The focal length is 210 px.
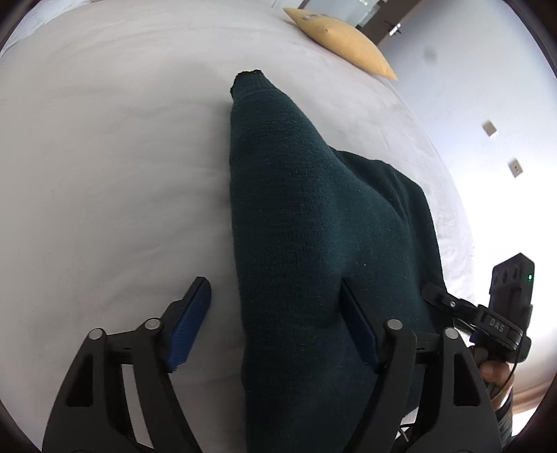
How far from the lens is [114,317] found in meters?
0.110

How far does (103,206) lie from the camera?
13.4 centimetres

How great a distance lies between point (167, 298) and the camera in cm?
13.3

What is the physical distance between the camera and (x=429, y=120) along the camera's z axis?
137.5 centimetres

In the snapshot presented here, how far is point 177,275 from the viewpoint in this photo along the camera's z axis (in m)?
0.143

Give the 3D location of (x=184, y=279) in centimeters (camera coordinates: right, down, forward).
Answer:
(-6.2, 3.8, 14.5)

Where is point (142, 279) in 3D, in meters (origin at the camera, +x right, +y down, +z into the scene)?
(-0.090, 0.037, 0.130)

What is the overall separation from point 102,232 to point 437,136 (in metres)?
2.118

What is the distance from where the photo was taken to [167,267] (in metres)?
0.142

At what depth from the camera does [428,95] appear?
1.320 metres

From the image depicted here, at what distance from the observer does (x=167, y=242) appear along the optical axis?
0.150 m

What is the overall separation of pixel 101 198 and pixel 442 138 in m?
2.095
